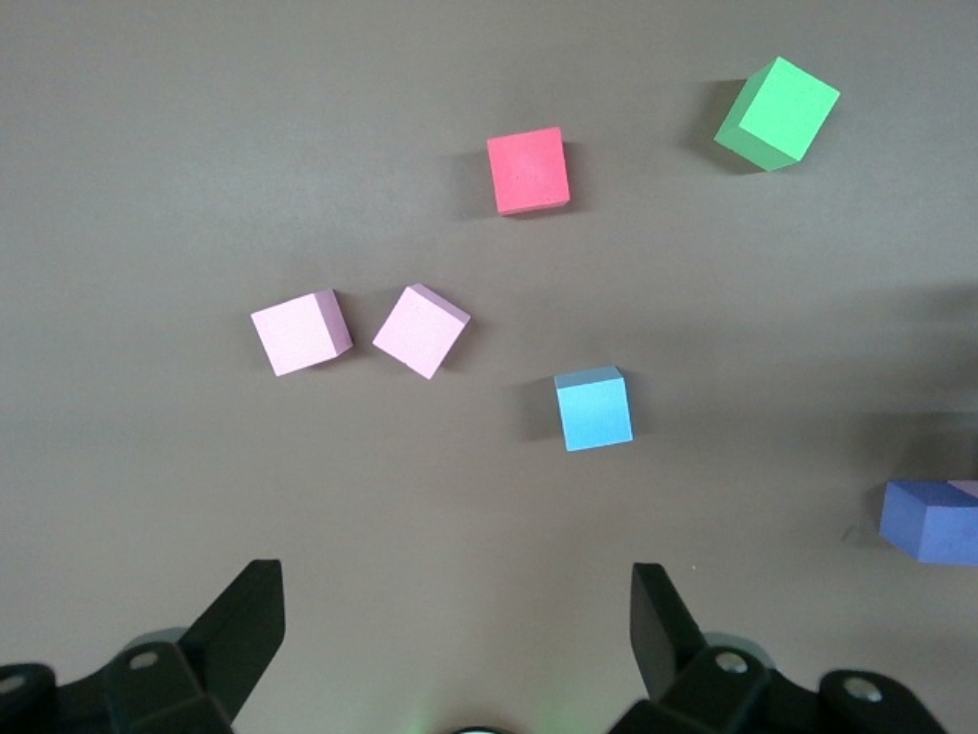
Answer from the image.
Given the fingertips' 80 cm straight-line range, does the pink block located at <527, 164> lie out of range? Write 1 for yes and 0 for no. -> 0
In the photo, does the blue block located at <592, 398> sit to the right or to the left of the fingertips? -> right
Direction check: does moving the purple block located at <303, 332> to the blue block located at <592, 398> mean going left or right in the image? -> right
